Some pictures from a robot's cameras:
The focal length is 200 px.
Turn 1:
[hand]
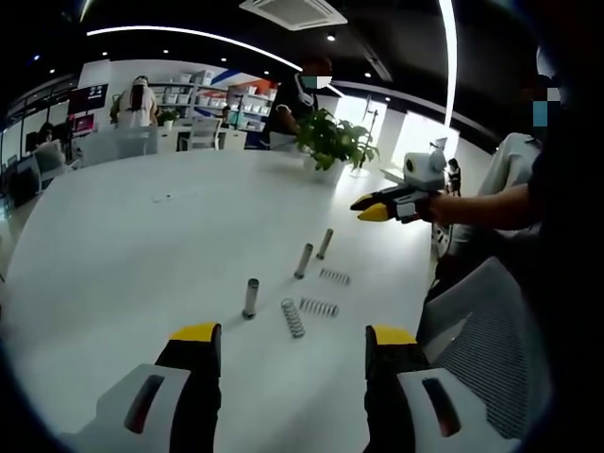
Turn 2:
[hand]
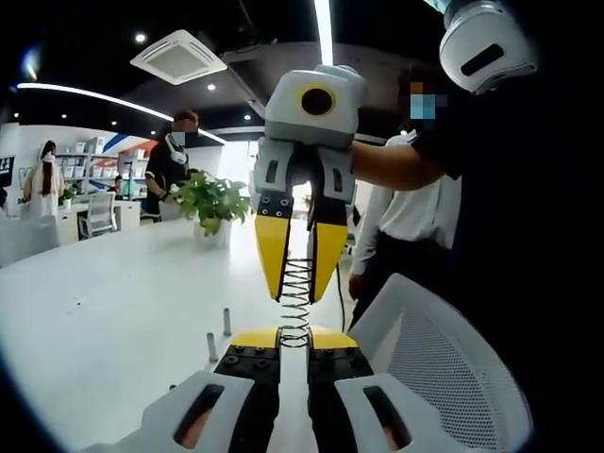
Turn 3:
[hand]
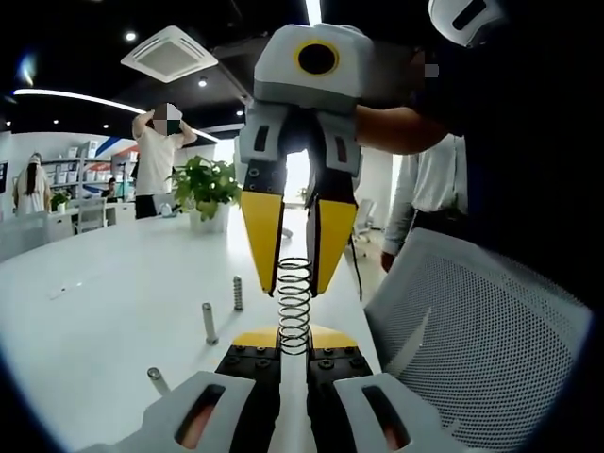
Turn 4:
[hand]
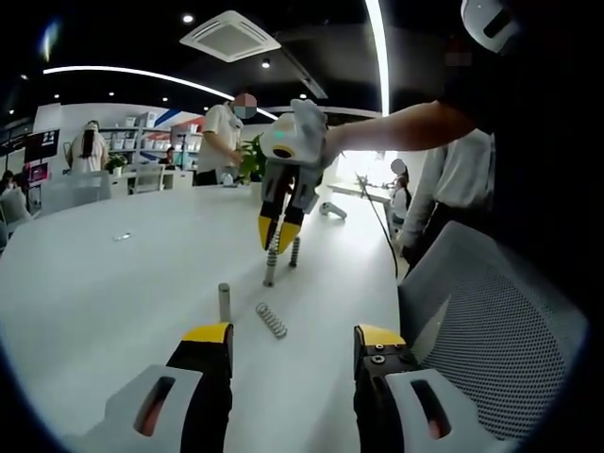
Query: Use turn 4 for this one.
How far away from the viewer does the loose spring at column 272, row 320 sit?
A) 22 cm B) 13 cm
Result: A) 22 cm
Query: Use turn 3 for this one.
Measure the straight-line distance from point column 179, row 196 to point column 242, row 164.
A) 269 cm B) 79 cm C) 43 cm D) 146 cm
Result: B) 79 cm
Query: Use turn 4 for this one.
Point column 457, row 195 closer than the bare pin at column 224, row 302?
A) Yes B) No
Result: B) No
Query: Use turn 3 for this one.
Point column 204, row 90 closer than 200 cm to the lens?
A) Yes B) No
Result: B) No
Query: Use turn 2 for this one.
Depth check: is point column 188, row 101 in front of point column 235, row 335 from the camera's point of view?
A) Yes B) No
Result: B) No
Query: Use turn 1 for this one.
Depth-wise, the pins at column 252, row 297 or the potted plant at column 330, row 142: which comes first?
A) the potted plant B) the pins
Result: B) the pins
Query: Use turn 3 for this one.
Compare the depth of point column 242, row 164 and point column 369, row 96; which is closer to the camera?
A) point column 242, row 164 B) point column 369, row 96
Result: A) point column 242, row 164
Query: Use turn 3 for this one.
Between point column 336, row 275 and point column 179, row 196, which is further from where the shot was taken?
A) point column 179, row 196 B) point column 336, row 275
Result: A) point column 179, row 196
